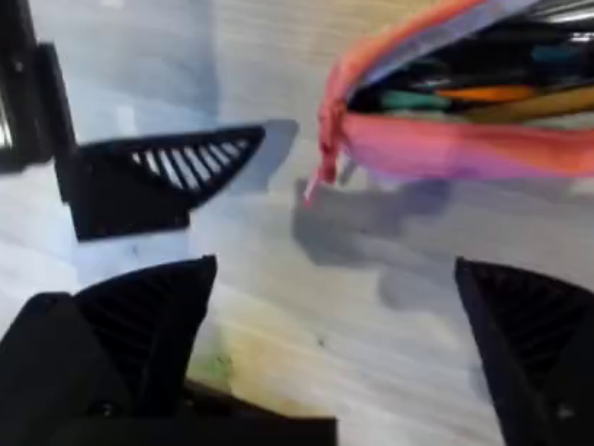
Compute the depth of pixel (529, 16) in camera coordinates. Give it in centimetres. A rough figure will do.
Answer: Approx. 24 centimetres
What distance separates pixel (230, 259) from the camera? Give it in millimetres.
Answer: Approx. 368 millimetres
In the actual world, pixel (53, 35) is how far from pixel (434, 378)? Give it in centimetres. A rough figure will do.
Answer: Approx. 34 centimetres
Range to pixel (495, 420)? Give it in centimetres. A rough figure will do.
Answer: Approx. 33 centimetres
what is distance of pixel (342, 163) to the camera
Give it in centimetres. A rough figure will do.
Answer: Approx. 32 centimetres
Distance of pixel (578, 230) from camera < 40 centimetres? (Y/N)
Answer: Y
